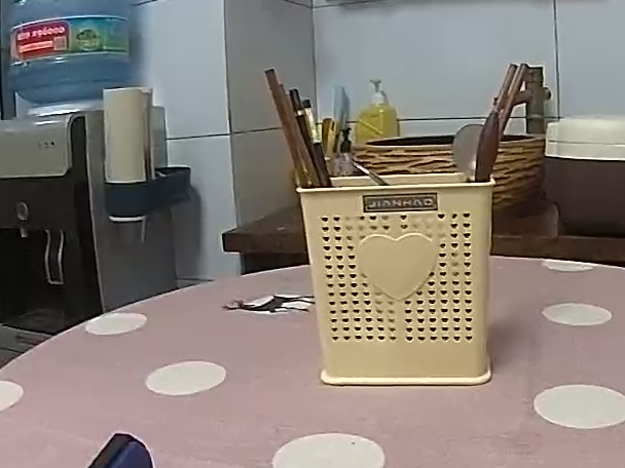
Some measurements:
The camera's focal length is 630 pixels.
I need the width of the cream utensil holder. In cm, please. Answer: 12.9
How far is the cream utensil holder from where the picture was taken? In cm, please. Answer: 45.7
